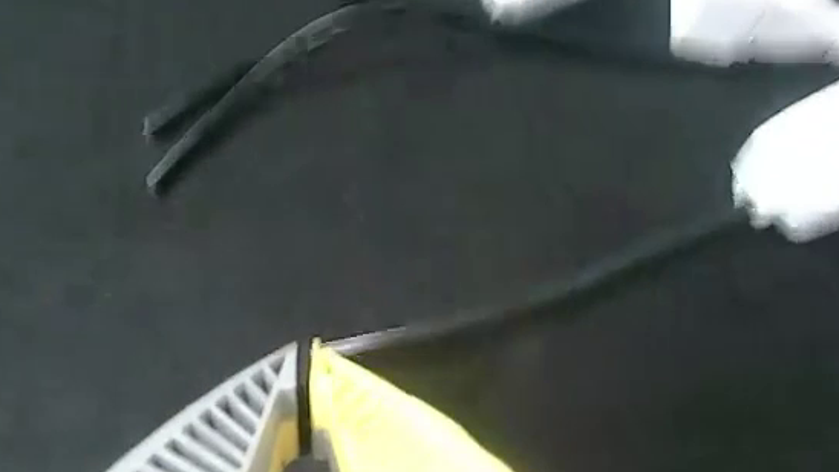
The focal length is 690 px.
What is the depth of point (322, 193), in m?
0.211
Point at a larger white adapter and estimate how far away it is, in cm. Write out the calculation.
Position in the image: (790, 166)
Endpoints: (789, 108), (789, 238)
Span in the image = 238 − 108 = 130 px
Real span ≈ 3.8 cm
Depth = focal length × real span / span in the image = 690 × 3.8 / 130 = 20.2 cm
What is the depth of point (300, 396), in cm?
11.9
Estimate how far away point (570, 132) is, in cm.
21.9
